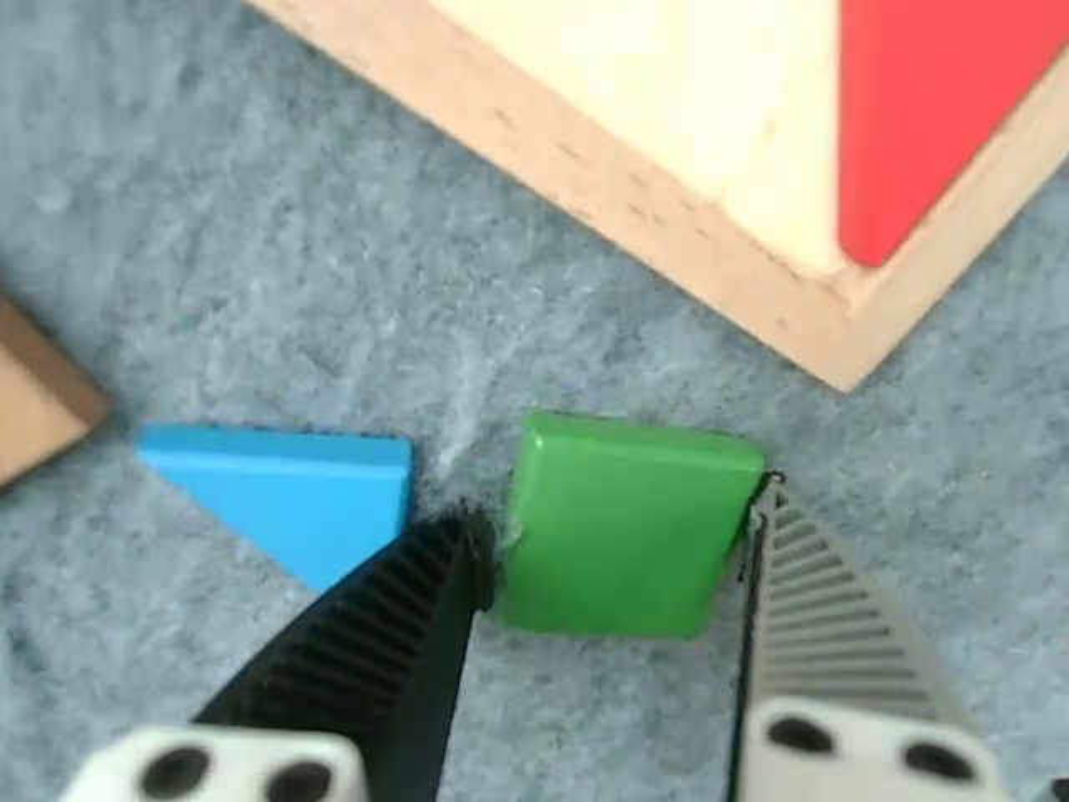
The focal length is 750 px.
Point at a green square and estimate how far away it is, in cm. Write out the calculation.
Position in the image: (625, 510)
Endpoints: (510, 516), (730, 545)
Apparent span = √((730 - 510)² + (545 - 516)²) = 222 px
Real span ≈ 3.5 cm
Depth = focal length × real span / apparent span = 750 × 3.5 / 222 = 11.8 cm
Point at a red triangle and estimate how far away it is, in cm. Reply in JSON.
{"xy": [932, 71], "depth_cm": 8.4}
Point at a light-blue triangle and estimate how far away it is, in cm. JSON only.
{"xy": [321, 500], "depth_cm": 10.2}
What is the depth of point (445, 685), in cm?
10.4
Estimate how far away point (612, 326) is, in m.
0.105
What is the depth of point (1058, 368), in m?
0.117
